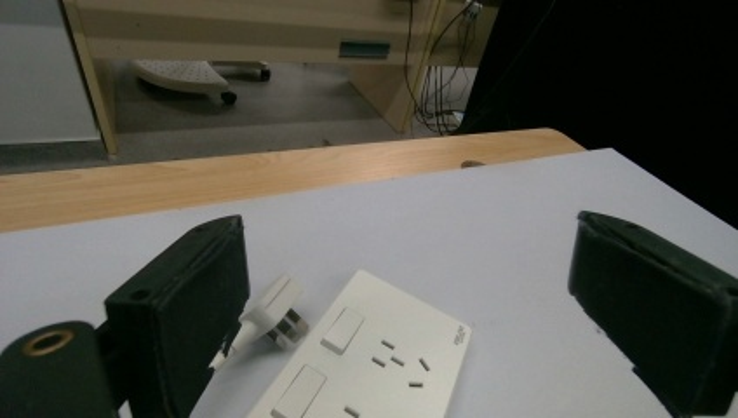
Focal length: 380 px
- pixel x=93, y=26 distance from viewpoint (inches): 41
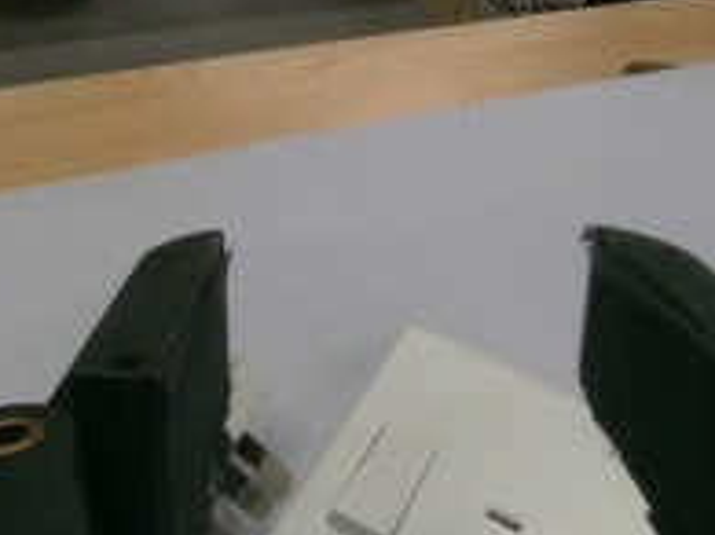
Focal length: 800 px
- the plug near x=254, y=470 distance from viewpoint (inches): 8
